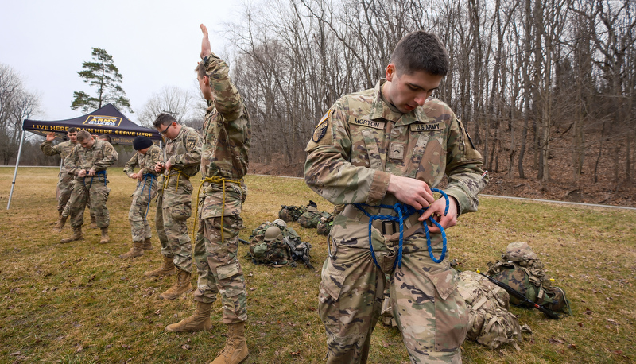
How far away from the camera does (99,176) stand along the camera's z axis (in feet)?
21.7

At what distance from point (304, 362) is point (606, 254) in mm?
7430

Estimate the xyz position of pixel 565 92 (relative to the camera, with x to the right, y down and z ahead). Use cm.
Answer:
(1348, -487, 1656)

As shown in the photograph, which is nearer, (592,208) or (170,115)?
(170,115)

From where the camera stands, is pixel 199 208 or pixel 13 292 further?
pixel 13 292

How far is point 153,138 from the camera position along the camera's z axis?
43.3 feet

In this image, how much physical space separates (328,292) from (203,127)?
2270 mm

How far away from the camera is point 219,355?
9.41 feet

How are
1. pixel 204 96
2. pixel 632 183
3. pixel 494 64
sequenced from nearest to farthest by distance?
pixel 204 96 < pixel 632 183 < pixel 494 64

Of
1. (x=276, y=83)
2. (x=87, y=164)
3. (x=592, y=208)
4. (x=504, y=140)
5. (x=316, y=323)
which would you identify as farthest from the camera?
(x=276, y=83)

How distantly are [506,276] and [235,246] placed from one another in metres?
3.84

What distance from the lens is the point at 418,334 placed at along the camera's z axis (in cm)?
154

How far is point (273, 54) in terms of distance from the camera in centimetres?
2948

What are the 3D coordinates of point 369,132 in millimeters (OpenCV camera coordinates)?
(299, -290, 1774)

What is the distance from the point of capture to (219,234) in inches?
116

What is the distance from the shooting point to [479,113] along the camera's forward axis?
808 inches

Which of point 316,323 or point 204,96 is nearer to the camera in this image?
point 204,96

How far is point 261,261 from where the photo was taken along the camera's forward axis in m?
5.66

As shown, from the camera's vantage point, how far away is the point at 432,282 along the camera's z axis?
1575 millimetres

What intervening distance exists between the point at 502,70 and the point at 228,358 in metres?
23.5

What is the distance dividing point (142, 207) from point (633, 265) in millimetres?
9687

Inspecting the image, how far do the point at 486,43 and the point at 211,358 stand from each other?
23.9 meters

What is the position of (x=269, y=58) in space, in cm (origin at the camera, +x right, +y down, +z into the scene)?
(-474, -1200, 2953)
